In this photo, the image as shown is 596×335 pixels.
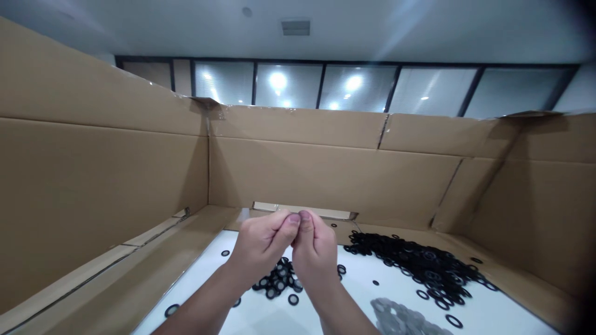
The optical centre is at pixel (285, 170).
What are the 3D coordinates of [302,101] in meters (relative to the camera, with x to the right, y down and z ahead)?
(0.307, -1.654, 2.635)

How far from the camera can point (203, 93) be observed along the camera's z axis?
273.5 centimetres

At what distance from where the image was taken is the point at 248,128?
61.2 cm

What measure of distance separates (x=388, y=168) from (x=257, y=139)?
1.882ft

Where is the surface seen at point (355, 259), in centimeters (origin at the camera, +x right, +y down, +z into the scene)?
(22.7, 38.1, 47.0)

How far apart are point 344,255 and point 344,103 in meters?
3.632

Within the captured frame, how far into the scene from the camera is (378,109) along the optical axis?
2.417m

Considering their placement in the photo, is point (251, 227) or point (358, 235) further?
point (358, 235)

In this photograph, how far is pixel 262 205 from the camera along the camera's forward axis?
2.457 feet

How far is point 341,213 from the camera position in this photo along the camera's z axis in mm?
777

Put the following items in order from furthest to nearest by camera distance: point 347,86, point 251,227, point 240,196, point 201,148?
point 347,86 > point 240,196 > point 201,148 > point 251,227

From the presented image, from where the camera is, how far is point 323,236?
0.170 metres

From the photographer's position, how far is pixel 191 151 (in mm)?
582

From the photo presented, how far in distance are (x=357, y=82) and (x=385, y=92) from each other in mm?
655

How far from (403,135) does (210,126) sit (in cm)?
80.0

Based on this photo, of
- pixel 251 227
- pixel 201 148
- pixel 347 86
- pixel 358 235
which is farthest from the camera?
pixel 347 86

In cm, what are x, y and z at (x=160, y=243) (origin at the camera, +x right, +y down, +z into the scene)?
(-40.3, 31.4, 47.5)

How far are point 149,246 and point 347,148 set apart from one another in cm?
81.9

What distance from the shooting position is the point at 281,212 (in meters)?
0.175

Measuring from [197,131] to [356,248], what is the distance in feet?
2.726

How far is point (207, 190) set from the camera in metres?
0.745

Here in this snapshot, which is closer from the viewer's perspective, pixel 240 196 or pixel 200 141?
pixel 200 141

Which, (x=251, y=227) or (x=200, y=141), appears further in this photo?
(x=200, y=141)
